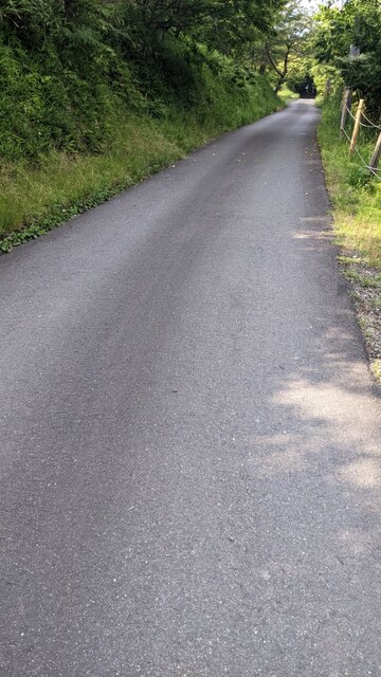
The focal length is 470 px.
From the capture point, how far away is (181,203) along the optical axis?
8922 mm

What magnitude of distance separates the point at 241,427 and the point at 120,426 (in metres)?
0.85

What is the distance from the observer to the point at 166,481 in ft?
9.36

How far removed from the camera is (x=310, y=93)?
69.4 metres

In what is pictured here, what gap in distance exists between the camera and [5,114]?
8375 mm

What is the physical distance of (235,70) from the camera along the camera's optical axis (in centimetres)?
2155

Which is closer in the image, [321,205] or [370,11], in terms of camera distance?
[321,205]

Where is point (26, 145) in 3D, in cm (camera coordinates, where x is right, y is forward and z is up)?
(-293, 846, 347)

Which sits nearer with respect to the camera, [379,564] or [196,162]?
[379,564]

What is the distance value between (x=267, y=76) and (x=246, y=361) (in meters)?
46.2

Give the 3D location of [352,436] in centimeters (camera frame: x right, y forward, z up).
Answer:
(112, 325, -68)

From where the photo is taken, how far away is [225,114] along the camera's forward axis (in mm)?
20203

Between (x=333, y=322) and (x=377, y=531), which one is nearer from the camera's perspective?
(x=377, y=531)

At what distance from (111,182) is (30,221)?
9.67 ft

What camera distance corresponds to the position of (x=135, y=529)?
2.56 m

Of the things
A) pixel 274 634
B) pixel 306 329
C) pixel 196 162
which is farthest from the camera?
pixel 196 162

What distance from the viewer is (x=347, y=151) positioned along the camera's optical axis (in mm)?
13383

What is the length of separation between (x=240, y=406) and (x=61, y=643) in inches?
75.4

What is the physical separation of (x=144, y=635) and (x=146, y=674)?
0.51 feet

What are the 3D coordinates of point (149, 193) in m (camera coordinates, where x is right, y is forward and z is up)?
(-0.83, 9.58, 2.96)

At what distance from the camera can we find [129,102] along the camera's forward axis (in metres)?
13.4

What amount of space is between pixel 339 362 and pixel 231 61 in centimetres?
2093

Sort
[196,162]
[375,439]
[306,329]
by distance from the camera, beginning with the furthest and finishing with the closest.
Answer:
[196,162] > [306,329] > [375,439]
